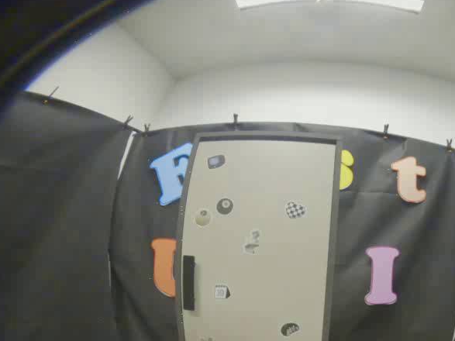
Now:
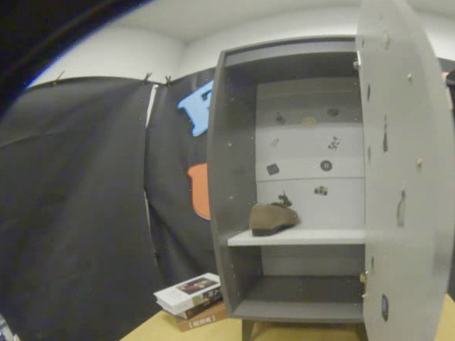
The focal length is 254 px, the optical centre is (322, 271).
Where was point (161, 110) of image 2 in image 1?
[134, 164]
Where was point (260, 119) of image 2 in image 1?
hidden
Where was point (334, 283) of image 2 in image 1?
out of view
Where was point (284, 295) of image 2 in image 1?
out of view
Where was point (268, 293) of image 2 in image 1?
out of view
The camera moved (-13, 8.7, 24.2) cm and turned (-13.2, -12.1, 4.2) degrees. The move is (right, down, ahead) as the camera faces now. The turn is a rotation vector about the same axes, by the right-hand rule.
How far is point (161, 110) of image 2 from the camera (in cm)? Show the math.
Same point in image 1: (134, 164)
Lens distortion: too large to triangulate
Estimated depth ≈ 82.0 cm
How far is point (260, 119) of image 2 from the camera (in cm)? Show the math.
Same point in image 1: hidden, so can't triangulate
Estimated depth ≈ 68.7 cm
